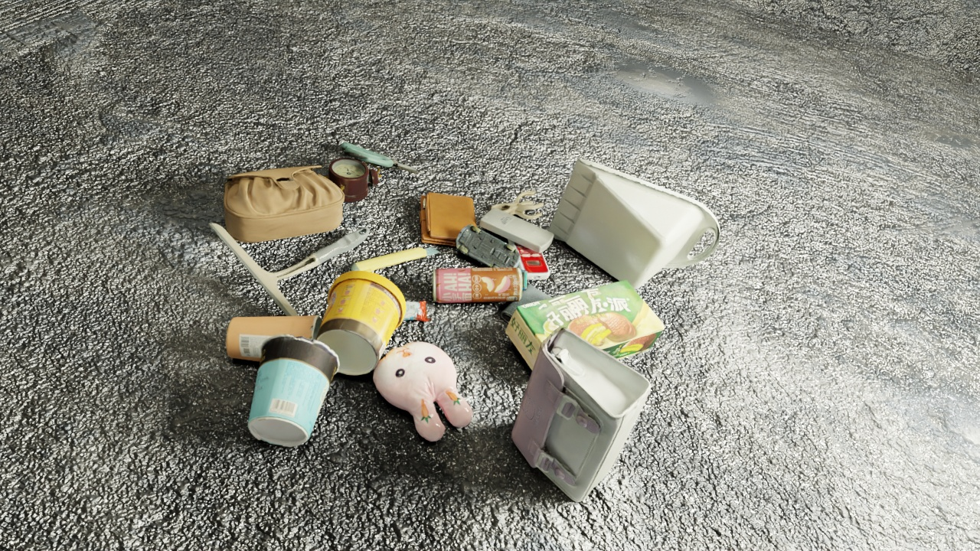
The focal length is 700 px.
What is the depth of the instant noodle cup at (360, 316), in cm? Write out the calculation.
Edges: (391, 281), (337, 371)
Physical span parallel to the image plane ~ 15.3 cm
Apparent span = sqrt((391 - 337)**2 + (371 - 281)**2) = 105 px
Distance = focal length * physical span / apparent span = 700 * 15.3 / 105 = 102.0 cm
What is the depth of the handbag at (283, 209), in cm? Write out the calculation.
Edges: (224, 211), (344, 194)
Physical span parallel to the image plane ~ 21.2 cm
Apparent span = sqrt((344 - 224)**2 + (211 - 194)**2) = 121 px
Distance = focal length * physical span / apparent span = 700 * 21.2 / 121 = 122.6 cm
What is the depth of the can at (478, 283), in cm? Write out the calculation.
Edges: (433, 286), (524, 284)
Physical span parallel to the image plane ~ 15.2 cm
Apparent span = sqrt((524 - 433)**2 + (286 - 284)**2) = 91 px
Distance = focal length * physical span / apparent span = 700 * 15.2 / 91 = 116.9 cm
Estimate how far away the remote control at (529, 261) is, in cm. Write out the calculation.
Edges: (515, 265), (547, 265)
Physical span parallel to the image plane ~ 6.0 cm
Apparent span = 547 - 515 = 32 px
Distance = focal length * physical span / apparent span = 700 * 6.0 / 32 = 131.2 cm
